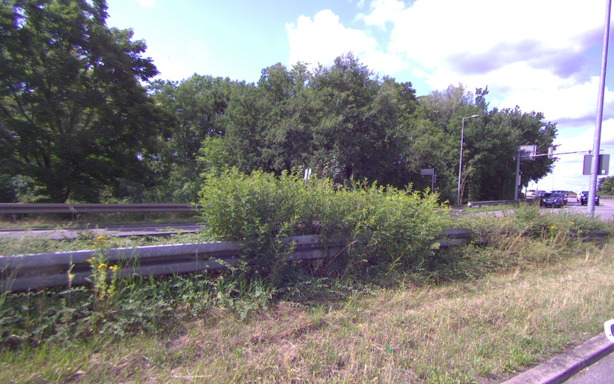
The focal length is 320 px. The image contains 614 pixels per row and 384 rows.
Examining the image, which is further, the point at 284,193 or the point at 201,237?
the point at 284,193

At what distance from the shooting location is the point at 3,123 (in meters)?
11.8

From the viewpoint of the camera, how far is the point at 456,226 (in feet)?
18.9

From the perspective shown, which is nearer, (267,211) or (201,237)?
(201,237)

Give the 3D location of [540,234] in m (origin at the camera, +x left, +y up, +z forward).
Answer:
(-4.96, -0.87, 6.81)

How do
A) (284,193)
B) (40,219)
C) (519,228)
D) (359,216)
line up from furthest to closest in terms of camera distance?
(40,219)
(519,228)
(359,216)
(284,193)

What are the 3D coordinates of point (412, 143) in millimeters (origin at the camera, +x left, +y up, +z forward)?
(-9324, 4080, 28505)

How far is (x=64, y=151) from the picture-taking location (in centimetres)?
1397

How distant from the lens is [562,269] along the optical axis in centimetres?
574

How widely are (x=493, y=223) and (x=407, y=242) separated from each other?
2.70m

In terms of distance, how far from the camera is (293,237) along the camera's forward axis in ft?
12.8

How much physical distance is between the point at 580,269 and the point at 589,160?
5.83 metres

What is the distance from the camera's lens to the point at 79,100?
41.2ft

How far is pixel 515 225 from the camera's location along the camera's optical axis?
6.61 meters

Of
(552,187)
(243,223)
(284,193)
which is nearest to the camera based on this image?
(243,223)

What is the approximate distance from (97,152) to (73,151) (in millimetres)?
854

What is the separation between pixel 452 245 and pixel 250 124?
84.1ft

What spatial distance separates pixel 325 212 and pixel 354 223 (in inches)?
16.2

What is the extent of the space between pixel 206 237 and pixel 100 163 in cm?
1380

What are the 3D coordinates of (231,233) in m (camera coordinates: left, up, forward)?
(0.84, -0.44, 3.59)

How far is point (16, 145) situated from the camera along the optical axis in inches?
509

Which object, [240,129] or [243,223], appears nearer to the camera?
[243,223]

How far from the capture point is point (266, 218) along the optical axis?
397cm
